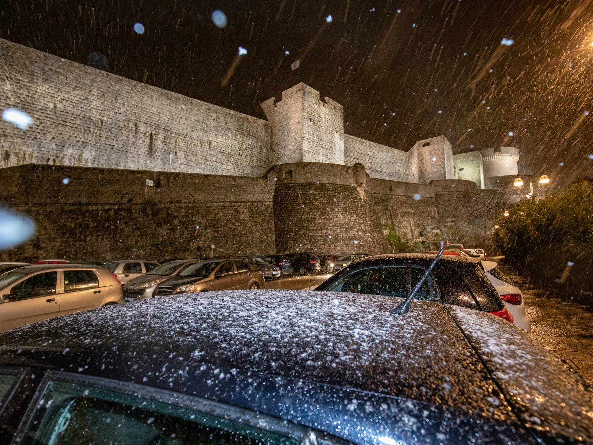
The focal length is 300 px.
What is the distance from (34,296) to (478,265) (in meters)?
6.26

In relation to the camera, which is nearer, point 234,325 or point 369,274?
point 234,325

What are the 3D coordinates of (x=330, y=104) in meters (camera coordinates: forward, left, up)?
(30.69, -3.37, 11.98)

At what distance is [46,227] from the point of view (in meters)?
13.8

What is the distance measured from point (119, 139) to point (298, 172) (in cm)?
1270

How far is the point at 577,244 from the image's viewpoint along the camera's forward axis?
8256mm

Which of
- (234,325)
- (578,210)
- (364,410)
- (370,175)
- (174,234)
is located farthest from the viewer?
(370,175)

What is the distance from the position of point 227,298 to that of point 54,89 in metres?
22.1

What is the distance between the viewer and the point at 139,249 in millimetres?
16344

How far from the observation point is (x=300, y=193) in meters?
23.3

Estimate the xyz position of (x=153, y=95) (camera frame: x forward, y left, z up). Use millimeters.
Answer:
(21577, 10423, 9246)

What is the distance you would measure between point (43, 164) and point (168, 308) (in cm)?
1668

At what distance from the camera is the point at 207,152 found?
25.2 m

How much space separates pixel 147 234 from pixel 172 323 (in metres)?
17.5

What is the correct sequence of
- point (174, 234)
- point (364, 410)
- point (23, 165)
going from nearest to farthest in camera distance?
point (364, 410), point (23, 165), point (174, 234)

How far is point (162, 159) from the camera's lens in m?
22.5

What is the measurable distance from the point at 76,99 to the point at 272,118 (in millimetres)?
16784

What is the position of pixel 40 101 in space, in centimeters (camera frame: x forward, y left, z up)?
(1661, 1447, 686)

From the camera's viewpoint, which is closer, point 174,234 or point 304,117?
point 174,234

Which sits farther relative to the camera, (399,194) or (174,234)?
(399,194)

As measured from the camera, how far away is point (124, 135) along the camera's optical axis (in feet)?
66.4

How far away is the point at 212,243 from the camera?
19.2 metres

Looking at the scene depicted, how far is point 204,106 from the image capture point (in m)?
24.8
